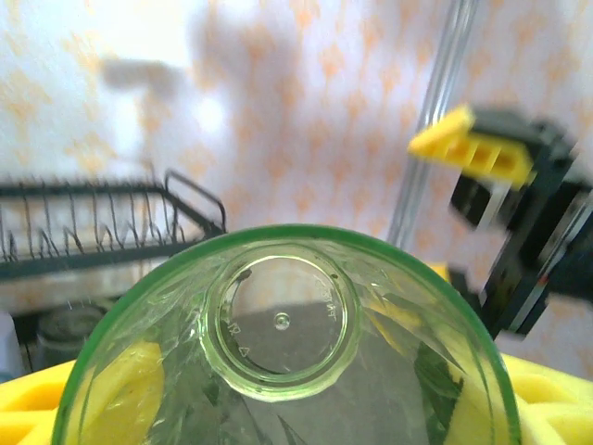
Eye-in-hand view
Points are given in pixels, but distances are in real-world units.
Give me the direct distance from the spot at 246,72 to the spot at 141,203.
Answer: 0.246 m
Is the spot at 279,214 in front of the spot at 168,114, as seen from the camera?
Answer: no
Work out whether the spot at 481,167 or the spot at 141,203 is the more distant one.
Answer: the spot at 141,203
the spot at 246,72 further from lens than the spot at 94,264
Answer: yes
